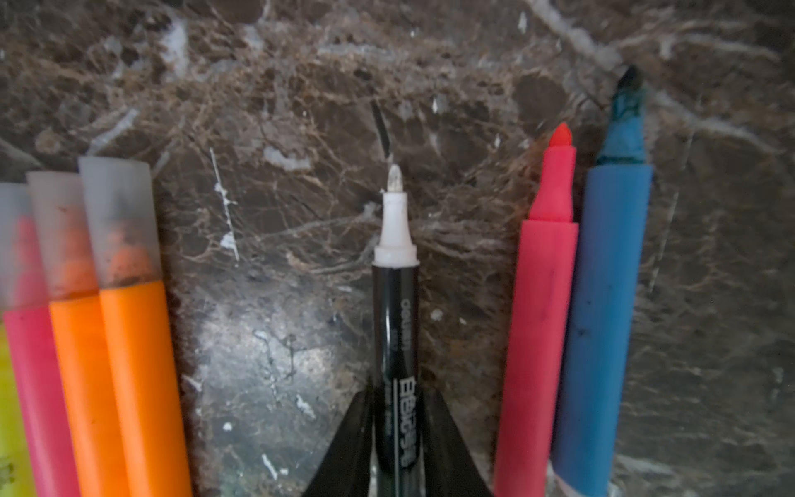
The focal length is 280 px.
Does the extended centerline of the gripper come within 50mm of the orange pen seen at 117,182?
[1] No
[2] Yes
1

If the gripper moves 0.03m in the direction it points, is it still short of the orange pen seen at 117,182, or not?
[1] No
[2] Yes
1

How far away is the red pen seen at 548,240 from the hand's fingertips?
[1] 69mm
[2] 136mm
1

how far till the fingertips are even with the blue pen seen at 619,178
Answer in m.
0.013m

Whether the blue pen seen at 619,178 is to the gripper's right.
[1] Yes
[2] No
1

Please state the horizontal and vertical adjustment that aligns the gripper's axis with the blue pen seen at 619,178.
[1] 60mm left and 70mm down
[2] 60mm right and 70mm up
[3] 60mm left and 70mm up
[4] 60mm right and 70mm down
2

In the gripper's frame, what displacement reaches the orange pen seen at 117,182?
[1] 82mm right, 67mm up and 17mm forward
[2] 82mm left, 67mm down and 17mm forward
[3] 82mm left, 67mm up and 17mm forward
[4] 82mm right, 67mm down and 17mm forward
3

